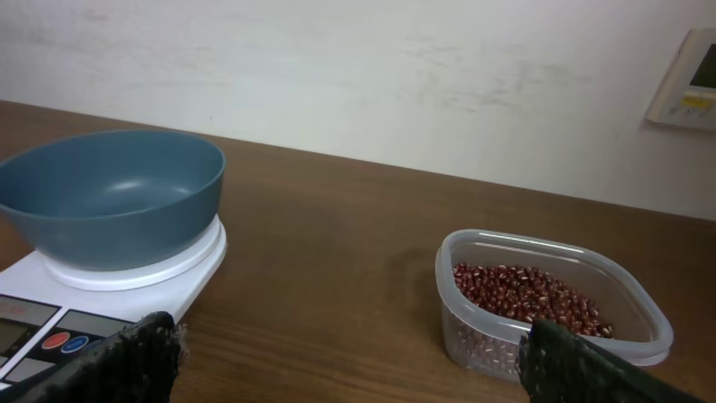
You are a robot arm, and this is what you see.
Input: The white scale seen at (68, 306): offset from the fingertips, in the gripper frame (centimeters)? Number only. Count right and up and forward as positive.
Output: -21.8, -11.4, 14.1
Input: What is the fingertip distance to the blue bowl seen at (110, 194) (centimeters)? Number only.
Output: 37.0
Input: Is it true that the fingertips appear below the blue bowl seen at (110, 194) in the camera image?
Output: yes
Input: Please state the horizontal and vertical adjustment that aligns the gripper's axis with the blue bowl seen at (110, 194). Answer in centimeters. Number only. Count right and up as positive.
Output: -25.0, -7.4
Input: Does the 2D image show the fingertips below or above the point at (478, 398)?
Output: above
